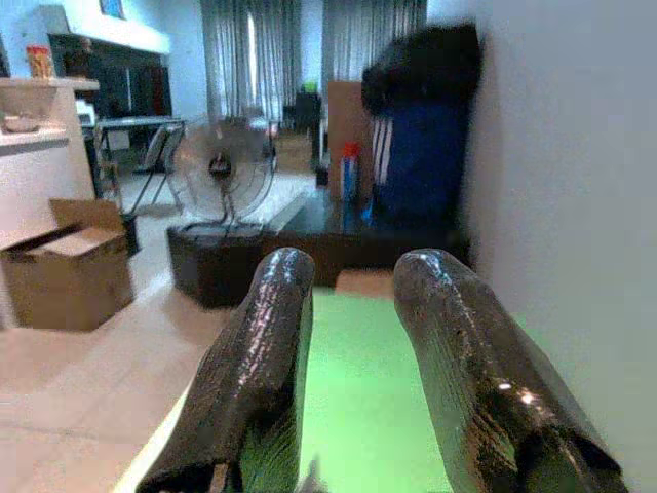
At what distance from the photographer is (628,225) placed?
1.303 ft

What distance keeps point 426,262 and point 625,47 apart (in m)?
0.482

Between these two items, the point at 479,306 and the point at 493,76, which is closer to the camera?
the point at 479,306

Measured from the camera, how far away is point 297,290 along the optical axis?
0.253ft

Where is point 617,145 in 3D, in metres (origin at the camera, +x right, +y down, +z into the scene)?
(0.304, -0.099, 0.426)

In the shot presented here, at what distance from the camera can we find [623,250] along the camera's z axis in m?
0.402

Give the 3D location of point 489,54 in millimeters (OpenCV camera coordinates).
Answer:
(366, -418, 924)

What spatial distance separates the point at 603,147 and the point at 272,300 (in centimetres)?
50.7

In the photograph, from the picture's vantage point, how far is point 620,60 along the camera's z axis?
1.408ft

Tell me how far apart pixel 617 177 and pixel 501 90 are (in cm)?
48.9

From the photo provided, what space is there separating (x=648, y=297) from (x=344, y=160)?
105.8 cm

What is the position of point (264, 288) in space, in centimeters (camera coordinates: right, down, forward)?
(-1.2, 0.9, 7.7)

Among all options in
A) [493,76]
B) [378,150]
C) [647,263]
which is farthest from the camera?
[378,150]

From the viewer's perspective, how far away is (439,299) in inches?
3.04

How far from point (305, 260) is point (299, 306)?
0.018 meters

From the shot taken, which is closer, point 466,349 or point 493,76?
point 466,349

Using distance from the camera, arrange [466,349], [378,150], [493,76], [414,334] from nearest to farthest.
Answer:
[466,349]
[414,334]
[493,76]
[378,150]

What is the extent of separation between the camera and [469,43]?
1.006 metres

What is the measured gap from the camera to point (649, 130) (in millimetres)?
376

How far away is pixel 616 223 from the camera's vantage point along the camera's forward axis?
41.6 cm

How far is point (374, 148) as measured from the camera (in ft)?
4.172

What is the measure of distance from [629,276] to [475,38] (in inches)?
32.09
